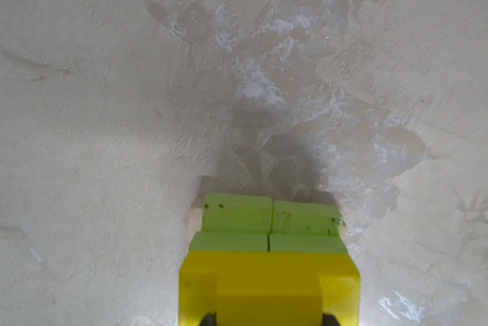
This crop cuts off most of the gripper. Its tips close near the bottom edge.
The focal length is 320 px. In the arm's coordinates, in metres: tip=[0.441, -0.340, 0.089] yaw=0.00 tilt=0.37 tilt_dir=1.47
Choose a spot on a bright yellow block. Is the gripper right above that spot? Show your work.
Bright yellow block: at (267, 293)
Spot straight below the gripper: (267, 305)
Error right in the picture ≈ 0.000 m
Error up in the picture ≈ 0.006 m
Picture right, in the arm's axes = (cos(yaw), sin(yaw)) = (cos(0.00), sin(0.00)) = (1.000, 0.000)
Picture up, in the arm's axes = (-sin(yaw), cos(yaw)) = (0.000, 1.000)
Move = error right × picture right + error up × picture up = 0.000 × (1.000, 0.000) + 0.006 × (0.000, 1.000) = (0.000, 0.006) m
Goal = tip + move = (0.441, -0.340) + (0.000, 0.006) = (0.441, -0.334) m
Distance to move = √(0.000² + 0.006²) = 0.006 m
Lined up (within 0.02 m)? 0.006 < 0.02, so yes
